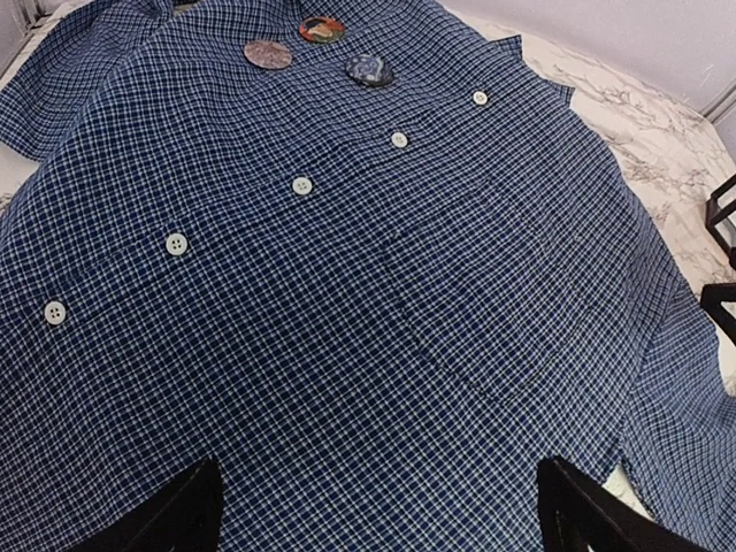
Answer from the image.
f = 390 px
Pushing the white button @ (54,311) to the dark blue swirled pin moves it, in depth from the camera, farther
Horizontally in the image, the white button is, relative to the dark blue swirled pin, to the left.
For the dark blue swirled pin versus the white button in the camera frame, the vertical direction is up.
